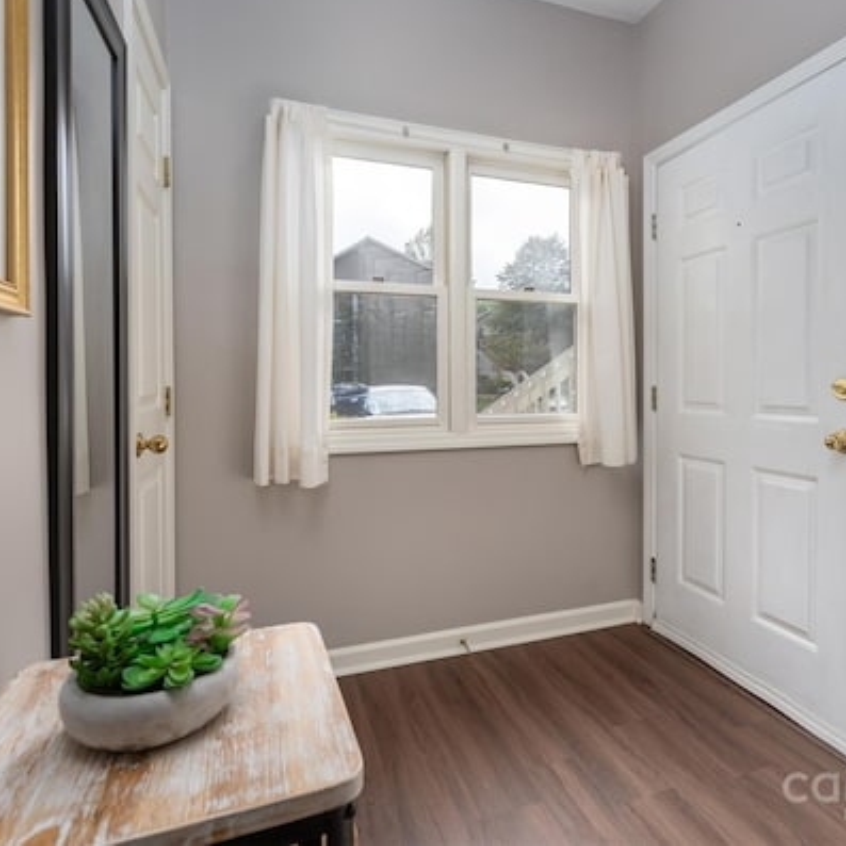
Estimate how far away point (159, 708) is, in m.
0.561
